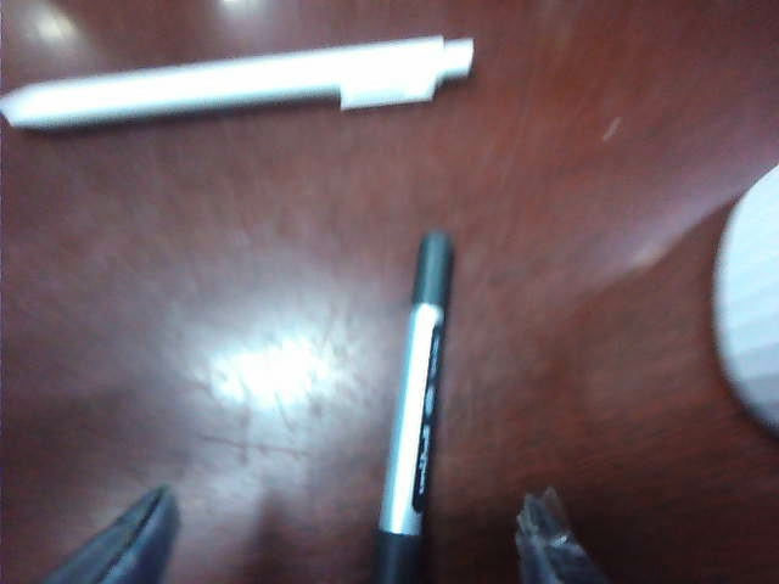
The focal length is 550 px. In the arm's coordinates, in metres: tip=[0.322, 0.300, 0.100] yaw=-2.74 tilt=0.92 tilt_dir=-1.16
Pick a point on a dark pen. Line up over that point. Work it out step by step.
Dark pen: at (414, 402)
Going straight down, the gripper lands at: (367, 505)
Error right in the picture ≈ 0.012 m
Error up in the picture ≈ 0.025 m
Picture right, in the arm's axes = (cos(yaw), sin(yaw)) = (cos(-2.74), sin(-2.74)) = (-0.920, -0.391)
Picture up, in the arm's axes = (-sin(yaw), cos(yaw)) = (0.391, -0.920)
Move = error right · picture right + error up · picture up = 0.012 · (-0.920, -0.391) + 0.025 · (0.391, -0.920) = (-0.001, -0.028) m
Target = tip + move = (0.322, 0.300) + (-0.001, -0.028) = (0.321, 0.272) m
Distance to move = √((-0.001)² + (-0.028)²) = 0.028 m
Lined up already (within 0.02 m)? 0.028 ≥ 0.02, so no
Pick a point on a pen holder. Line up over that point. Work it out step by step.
Pen holder: at (754, 318)
Going straight down, the gripper lands at: (367, 505)
Error right in the picture ≈ 0.092 m
Error up in the picture ≈ 0.042 m
Picture right, in the arm's axes = (cos(yaw), sin(yaw)) = (cos(-2.74), sin(-2.74)) = (-0.920, -0.391)
Picture up, in the arm's axes = (-sin(yaw), cos(yaw)) = (0.391, -0.920)
Move = error right · picture right + error up · picture up = 0.092 · (-0.920, -0.391) + 0.042 · (0.391, -0.920) = (-0.068, -0.075) m
Target = tip + move = (0.322, 0.300) + (-0.068, -0.075) = (0.254, 0.225) m
Distance to move = √((-0.068)² + (-0.075)²) = 0.101 m
Lined up already (within 0.02 m)? 0.101 ≥ 0.02, so no
